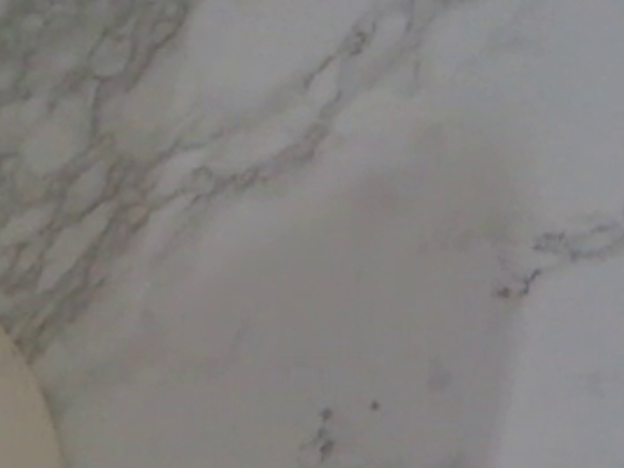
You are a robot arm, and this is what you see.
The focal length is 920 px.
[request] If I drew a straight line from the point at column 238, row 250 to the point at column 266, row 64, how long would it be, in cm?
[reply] around 7.0 cm
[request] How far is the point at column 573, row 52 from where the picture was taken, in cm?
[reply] around 30.6 cm
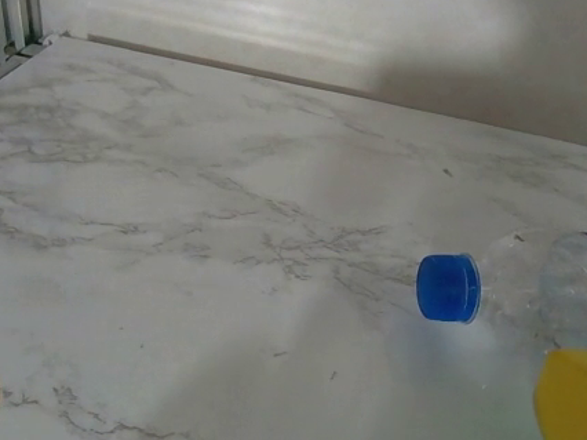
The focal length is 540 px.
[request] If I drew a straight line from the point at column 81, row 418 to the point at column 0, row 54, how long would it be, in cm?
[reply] around 41.0 cm
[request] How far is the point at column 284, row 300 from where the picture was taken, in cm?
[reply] around 26.4 cm
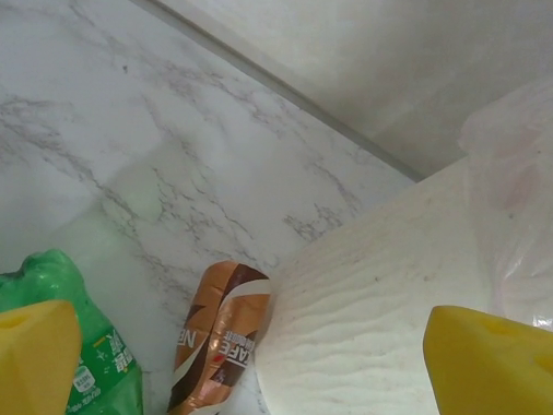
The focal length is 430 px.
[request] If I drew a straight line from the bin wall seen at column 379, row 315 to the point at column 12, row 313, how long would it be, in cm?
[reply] around 22.5 cm
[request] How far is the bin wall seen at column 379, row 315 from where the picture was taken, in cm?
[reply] around 27.0 cm
